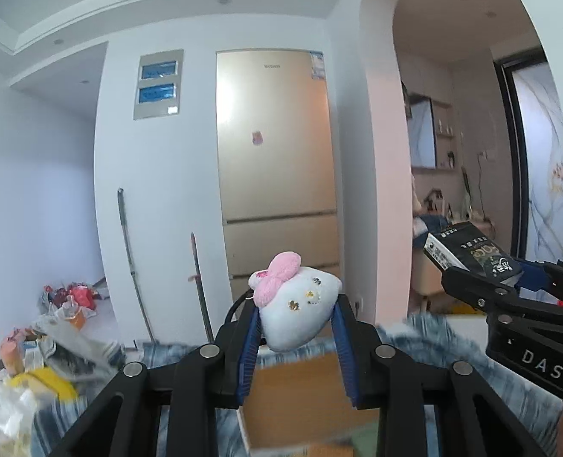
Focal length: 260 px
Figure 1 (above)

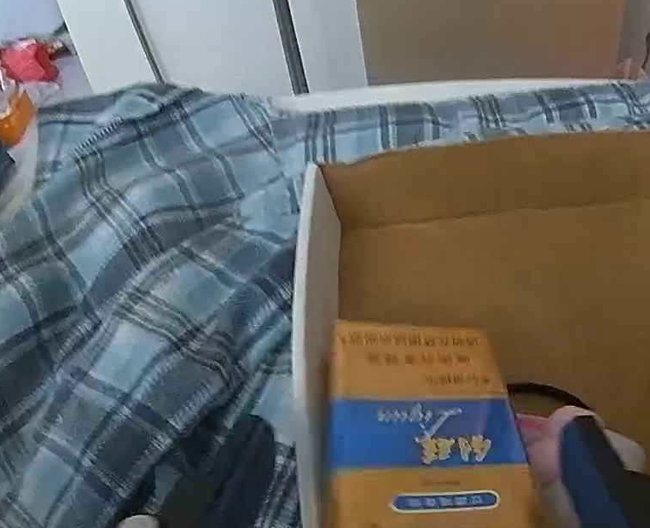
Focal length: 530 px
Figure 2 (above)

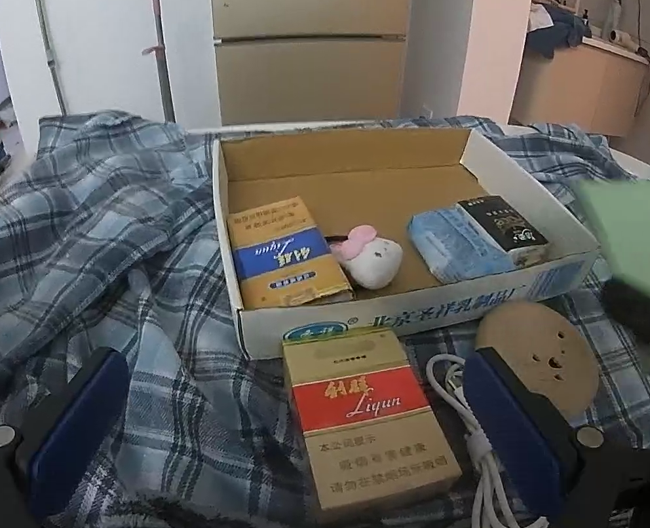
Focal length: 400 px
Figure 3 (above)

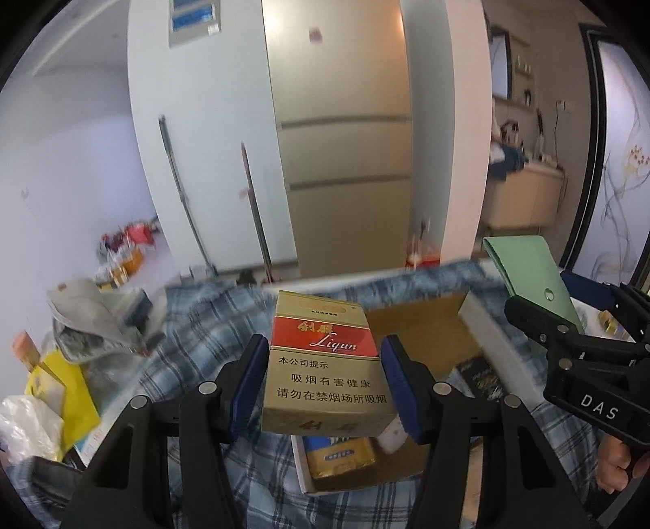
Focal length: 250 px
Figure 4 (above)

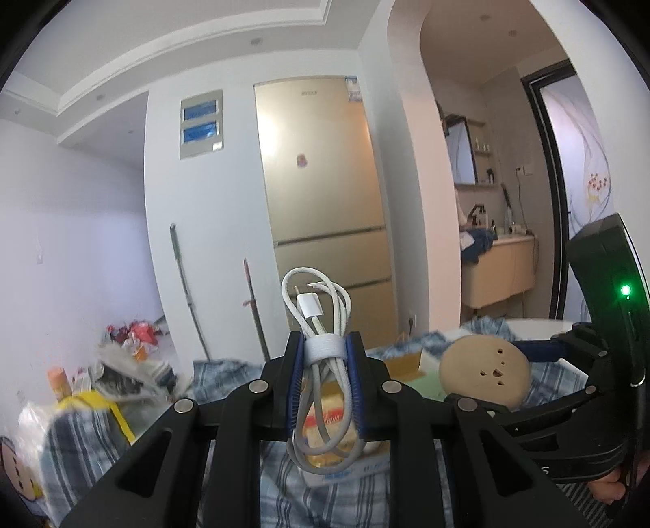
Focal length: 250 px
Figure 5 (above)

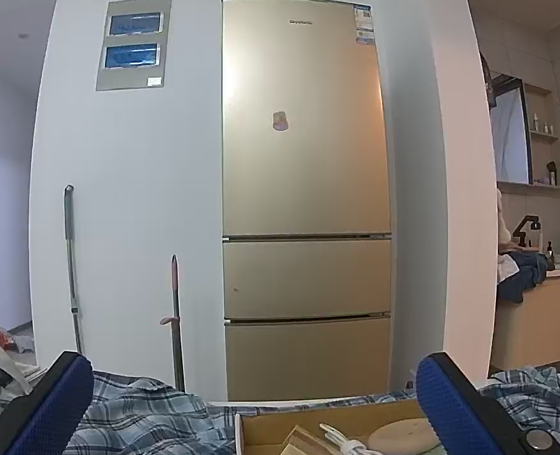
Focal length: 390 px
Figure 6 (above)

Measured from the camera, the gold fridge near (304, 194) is 1.168 m away.
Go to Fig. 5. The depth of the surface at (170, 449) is 0.045 m.
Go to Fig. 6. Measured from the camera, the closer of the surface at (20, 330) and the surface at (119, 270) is the surface at (119, 270).
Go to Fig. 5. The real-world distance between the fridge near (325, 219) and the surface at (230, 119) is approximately 1.087 m.
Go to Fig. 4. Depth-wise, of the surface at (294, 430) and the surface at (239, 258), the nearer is the surface at (294, 430).
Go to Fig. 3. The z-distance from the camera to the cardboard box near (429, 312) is 0.206 m.
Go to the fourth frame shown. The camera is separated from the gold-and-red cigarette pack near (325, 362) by 0.109 m.
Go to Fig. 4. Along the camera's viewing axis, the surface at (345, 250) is 1.110 m out.
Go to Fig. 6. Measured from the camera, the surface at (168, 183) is 1.624 m away.
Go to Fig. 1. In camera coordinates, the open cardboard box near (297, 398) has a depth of 0.367 m.
